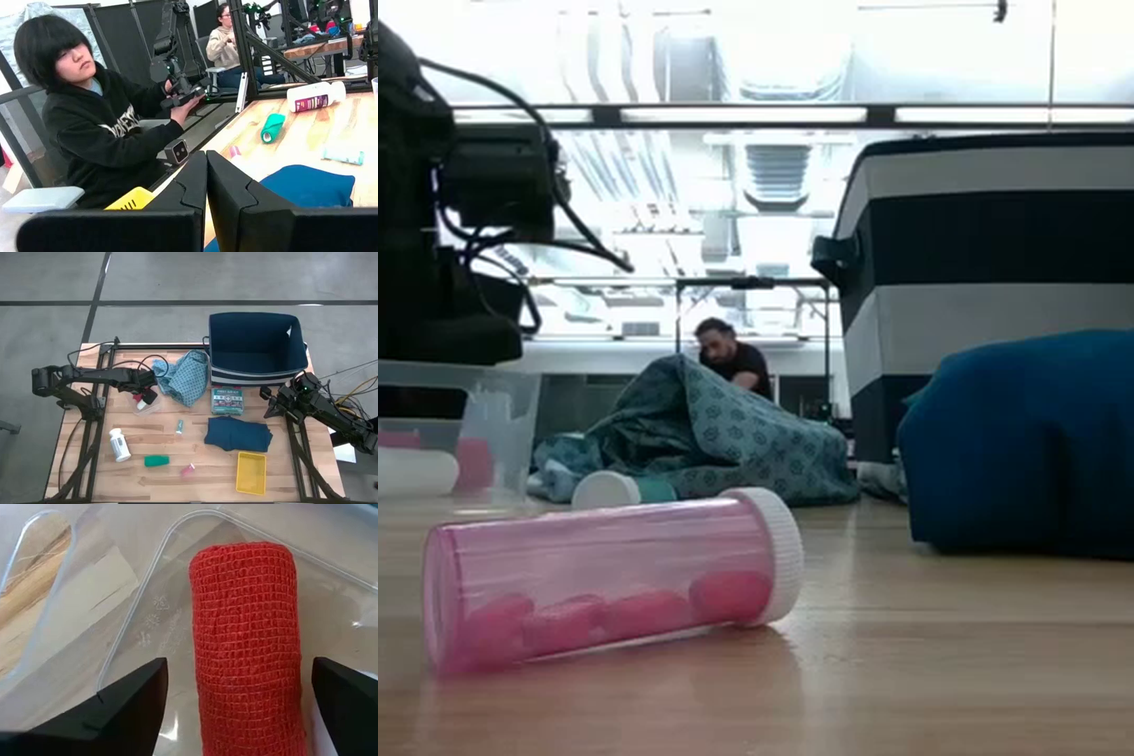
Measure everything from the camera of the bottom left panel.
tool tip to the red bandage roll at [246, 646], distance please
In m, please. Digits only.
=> 0.019
